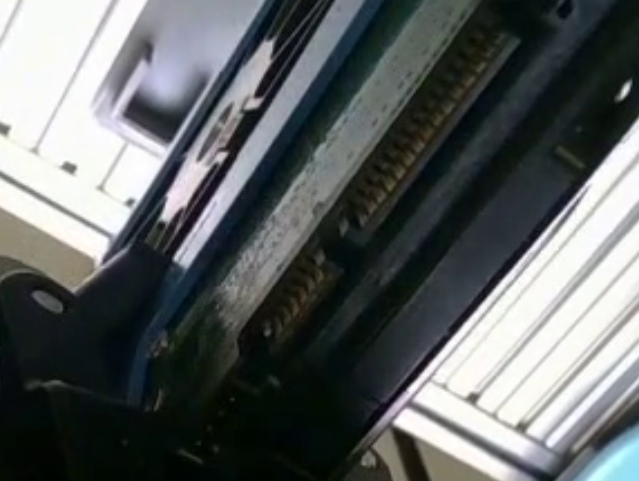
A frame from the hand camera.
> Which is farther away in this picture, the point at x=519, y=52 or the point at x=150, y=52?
the point at x=150, y=52
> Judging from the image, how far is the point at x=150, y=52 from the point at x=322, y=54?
34.3 centimetres
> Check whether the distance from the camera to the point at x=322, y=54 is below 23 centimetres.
yes
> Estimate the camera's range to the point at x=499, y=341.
54.2 centimetres
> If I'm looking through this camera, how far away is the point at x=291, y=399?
10.3 centimetres
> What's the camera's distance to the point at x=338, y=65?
12.1 centimetres
